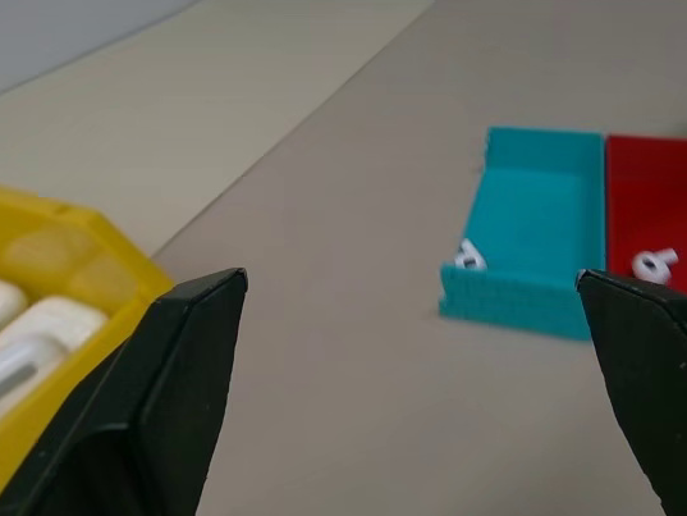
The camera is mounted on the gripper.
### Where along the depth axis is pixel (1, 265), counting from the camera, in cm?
I'd estimate 26.5 centimetres.

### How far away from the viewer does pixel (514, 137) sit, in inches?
The camera is 12.9 inches from pixel (514, 137).

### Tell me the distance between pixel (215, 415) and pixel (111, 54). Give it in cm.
It comes to 72.8 centimetres.

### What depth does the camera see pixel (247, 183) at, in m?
Maybe 0.378 metres.

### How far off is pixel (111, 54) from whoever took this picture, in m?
Around 0.678 metres.

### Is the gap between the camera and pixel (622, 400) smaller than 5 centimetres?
Nope.

